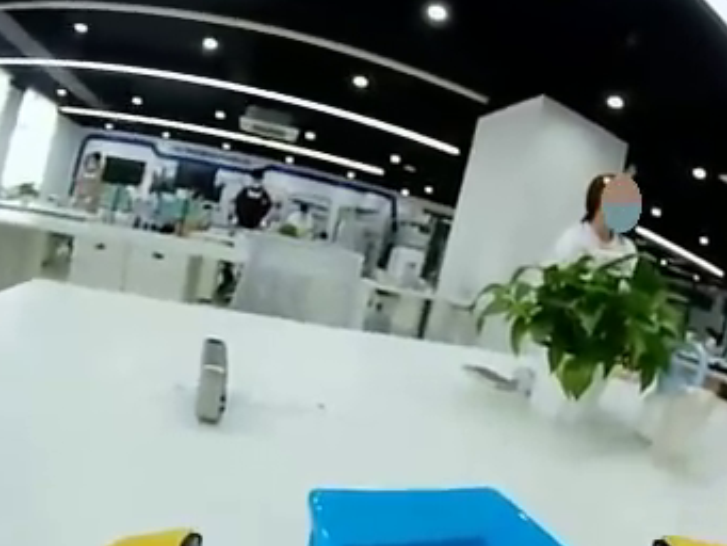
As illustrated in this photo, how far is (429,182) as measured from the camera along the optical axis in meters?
5.127

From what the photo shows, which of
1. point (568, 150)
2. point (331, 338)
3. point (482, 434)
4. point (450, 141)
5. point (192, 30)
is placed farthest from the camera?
point (450, 141)

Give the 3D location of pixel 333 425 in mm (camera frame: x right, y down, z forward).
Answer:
(-41, 193, 552)

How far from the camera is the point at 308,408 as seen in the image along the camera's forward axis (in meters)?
0.592

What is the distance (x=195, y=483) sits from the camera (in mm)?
351

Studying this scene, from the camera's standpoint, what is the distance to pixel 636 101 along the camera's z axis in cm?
258.9

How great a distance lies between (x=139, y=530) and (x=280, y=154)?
522.0 cm

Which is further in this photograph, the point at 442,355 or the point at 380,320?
the point at 380,320

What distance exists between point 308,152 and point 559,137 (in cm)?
312.2

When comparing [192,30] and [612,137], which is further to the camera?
[192,30]

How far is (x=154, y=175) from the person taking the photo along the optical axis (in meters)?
4.989

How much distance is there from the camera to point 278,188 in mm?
5133

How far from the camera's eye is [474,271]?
311.0cm

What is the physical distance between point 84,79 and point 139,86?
853mm

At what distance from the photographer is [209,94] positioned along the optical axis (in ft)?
15.831

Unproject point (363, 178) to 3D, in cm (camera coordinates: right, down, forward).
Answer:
(-1.7, -111.5, 522.9)

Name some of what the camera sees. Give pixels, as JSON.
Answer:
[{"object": "white table", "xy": [3, 408]}]

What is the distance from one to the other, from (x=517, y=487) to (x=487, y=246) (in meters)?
2.695
